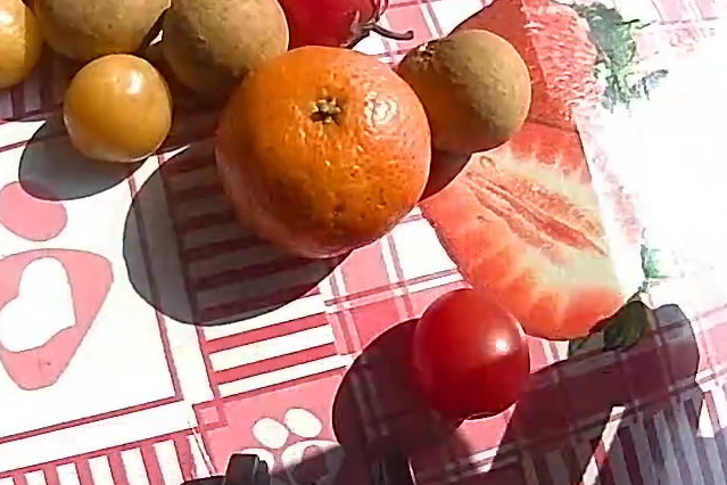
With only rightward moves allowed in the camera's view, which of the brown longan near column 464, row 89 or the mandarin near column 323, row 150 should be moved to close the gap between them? the mandarin
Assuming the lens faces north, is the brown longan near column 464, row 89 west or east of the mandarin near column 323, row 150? east
